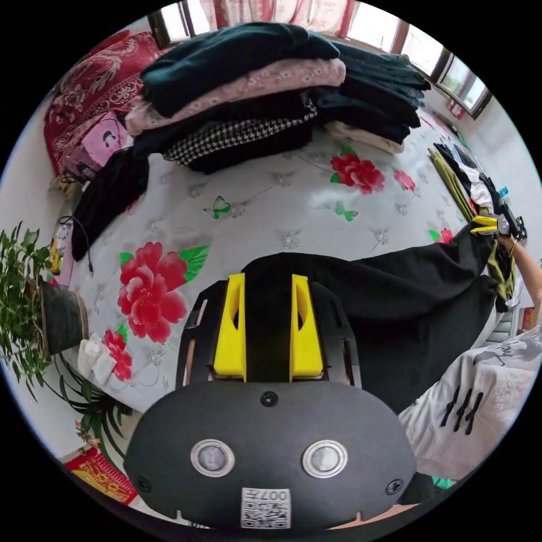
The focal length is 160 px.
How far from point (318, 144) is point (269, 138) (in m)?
0.163

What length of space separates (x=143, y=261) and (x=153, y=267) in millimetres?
39

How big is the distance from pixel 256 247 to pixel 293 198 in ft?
0.405

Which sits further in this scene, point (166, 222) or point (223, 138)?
point (166, 222)

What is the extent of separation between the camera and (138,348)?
240 millimetres

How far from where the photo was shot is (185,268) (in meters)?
0.265

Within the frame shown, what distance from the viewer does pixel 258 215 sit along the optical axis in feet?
0.923

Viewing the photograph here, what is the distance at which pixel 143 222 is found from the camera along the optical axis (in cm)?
28.5

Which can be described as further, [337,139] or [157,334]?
[337,139]

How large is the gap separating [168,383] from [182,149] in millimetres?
449

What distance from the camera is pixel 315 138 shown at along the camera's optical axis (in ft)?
1.070

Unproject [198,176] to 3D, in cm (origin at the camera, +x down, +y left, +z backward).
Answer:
(-23.0, 17.4, -30.3)

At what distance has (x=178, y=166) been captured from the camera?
1.027 ft

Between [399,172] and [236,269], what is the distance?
0.516 metres

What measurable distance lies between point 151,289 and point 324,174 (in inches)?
17.32

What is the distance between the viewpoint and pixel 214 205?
287mm

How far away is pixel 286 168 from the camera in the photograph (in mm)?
304

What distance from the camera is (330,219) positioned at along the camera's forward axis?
280mm

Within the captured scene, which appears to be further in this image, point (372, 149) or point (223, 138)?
point (372, 149)

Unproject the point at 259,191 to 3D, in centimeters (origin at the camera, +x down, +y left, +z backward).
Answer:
(-16.9, 2.7, -29.2)

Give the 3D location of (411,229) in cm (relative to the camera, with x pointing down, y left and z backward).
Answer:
(-10.8, -32.4, -27.9)
